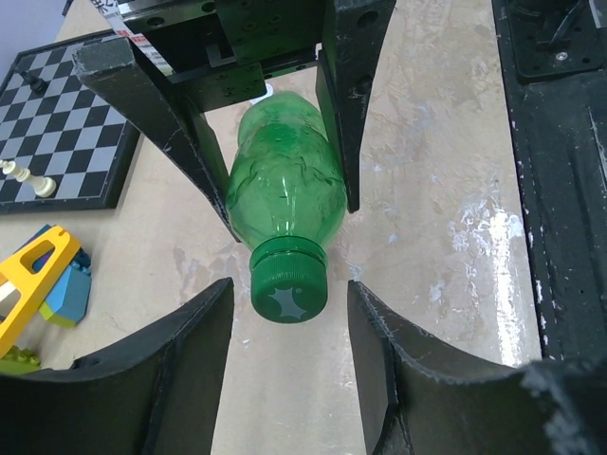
Starting at the gripper's fingertips, how far do you go along each camera axis (x right, y down, z forward) to get to the green bottle? Answer in m as x, y, z.
(-0.002, -0.046, 0.013)
